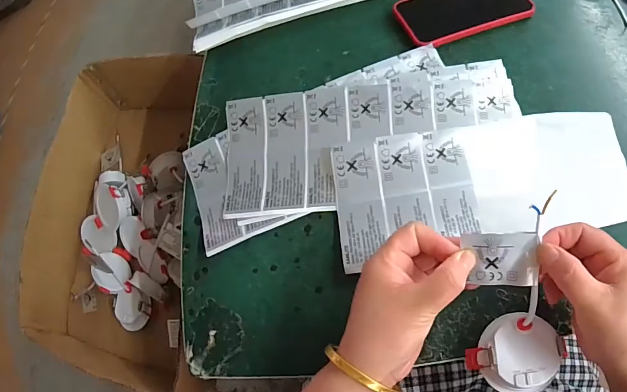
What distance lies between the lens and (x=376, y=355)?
0.802 ft

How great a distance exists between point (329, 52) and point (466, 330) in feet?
1.07

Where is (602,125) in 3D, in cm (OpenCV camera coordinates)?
(29.4, -7.5, 32.8)

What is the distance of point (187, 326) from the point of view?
36.1cm

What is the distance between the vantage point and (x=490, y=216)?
12.96 inches

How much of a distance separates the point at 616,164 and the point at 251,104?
1.250 ft

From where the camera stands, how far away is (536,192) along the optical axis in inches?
12.78

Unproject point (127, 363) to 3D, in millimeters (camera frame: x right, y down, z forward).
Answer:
(-321, 256, 553)

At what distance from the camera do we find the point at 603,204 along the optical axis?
302mm

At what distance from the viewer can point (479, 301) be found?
1.020 feet

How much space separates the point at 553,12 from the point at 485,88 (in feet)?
0.57

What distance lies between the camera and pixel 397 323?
0.800 feet

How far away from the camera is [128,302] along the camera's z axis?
1.850 ft

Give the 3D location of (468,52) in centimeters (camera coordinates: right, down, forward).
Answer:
(16.3, -15.9, 39.3)

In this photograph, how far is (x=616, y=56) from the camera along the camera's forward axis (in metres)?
0.35
